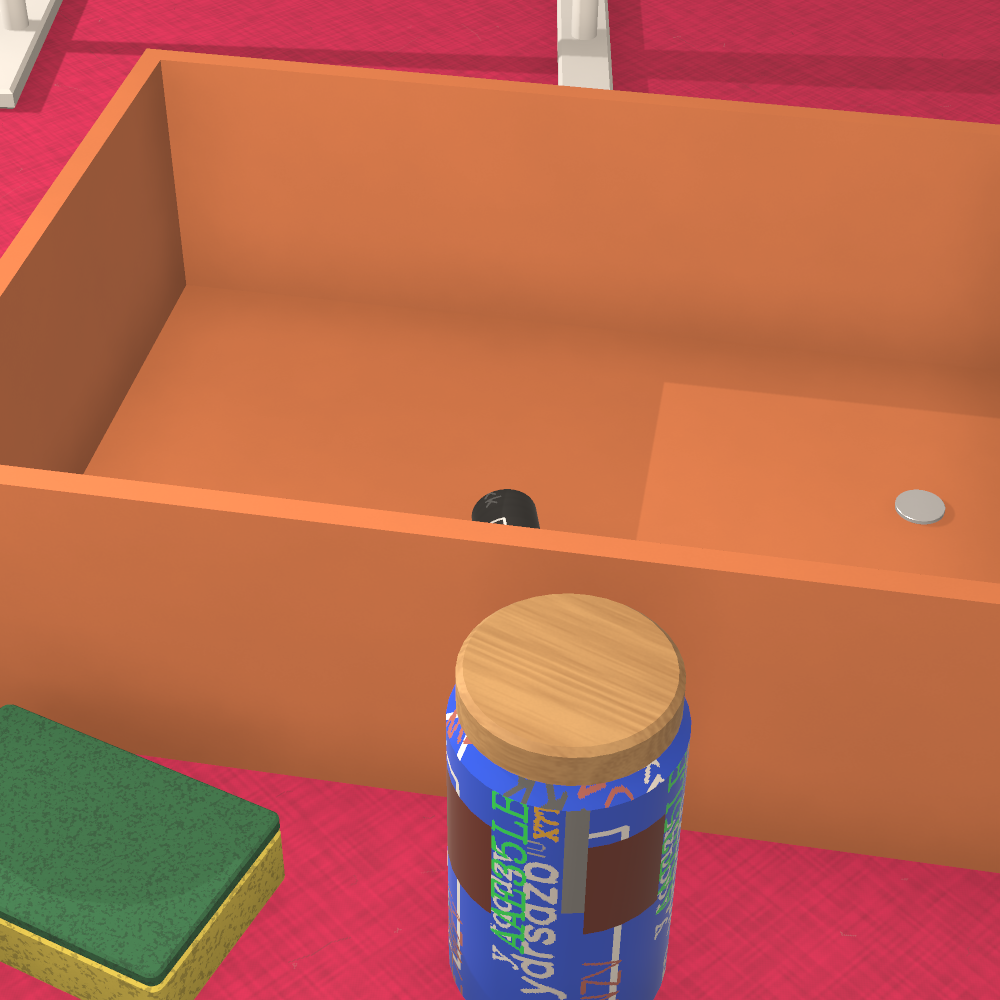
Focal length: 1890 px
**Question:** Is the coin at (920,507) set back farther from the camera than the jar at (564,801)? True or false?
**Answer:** true

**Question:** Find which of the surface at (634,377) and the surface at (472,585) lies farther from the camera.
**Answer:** the surface at (634,377)

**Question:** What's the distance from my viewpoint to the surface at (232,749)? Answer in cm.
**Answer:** ~66.3 cm

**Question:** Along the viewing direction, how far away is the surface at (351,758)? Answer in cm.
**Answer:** ~65.5 cm

